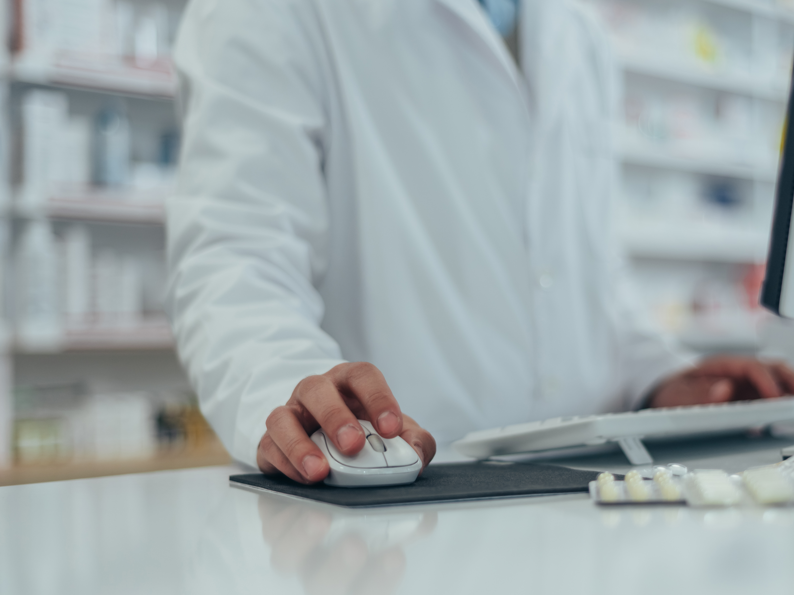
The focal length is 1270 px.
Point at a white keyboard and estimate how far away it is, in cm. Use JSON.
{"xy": [635, 428], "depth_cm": 109.9}
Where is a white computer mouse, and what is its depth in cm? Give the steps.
Location: (370, 461)
Endpoints: (325, 458), (420, 464)
Apparent span = √((420 - 325)² + (464 - 458)²) = 95 px
Actual span ≈ 7.5 cm
Distance = focal length · actual span / apparent span = 1270 · 7.5 / 95 = 100.3 cm
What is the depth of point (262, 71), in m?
1.536
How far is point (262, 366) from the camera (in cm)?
121.7
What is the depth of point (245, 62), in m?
1.528
